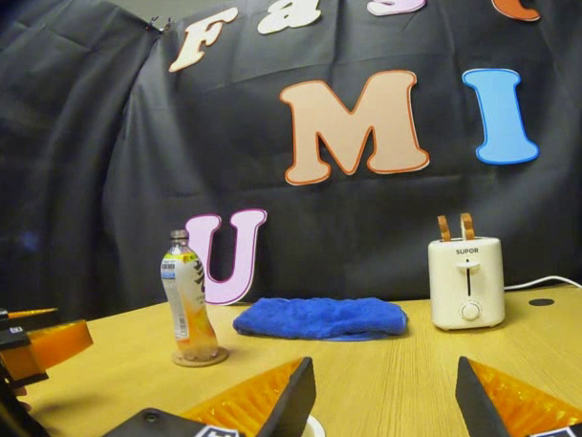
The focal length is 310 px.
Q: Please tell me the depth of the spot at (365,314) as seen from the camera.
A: 53.5cm
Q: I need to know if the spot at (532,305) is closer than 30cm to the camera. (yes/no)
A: no
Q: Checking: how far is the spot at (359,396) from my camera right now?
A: 29.2cm
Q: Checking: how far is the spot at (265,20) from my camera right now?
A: 91.0cm
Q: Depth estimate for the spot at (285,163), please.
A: 88.6cm
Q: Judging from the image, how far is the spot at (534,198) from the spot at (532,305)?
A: 33.4cm
